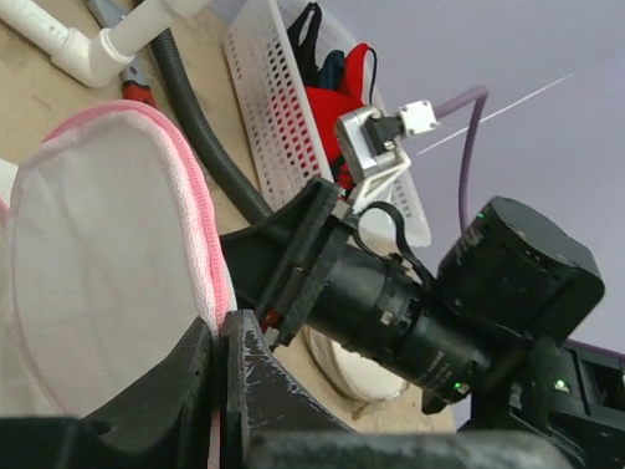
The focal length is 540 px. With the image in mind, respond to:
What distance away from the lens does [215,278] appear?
0.137 m

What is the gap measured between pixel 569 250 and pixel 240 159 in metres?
0.395

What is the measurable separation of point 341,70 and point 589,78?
0.495 m

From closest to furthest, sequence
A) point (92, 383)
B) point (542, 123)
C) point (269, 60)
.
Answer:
point (92, 383) → point (269, 60) → point (542, 123)

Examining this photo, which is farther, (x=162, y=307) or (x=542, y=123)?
(x=542, y=123)

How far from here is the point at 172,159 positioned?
0.486ft

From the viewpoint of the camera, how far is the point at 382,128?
1.028 ft

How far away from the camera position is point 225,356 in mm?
120

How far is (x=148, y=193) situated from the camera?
0.157 m

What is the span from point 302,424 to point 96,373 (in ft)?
0.426

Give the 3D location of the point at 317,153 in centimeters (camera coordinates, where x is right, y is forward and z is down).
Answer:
(0.3, 52.8, -7.9)

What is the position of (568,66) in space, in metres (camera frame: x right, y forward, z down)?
(0.425, 0.937, -0.281)

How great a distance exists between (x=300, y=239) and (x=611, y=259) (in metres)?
0.688

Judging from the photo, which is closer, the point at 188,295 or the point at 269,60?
the point at 188,295

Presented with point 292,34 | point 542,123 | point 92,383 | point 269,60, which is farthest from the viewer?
point 542,123

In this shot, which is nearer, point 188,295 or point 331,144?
point 188,295

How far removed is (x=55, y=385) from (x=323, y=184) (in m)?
0.159

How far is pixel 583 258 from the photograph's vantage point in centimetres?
27.6

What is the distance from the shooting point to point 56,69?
41.5 cm

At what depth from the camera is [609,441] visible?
11.17 inches

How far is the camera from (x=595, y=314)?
0.797 m

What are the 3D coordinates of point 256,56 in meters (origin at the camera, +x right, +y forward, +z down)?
(-0.066, 0.615, -0.206)

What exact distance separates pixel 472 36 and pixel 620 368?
0.651 metres
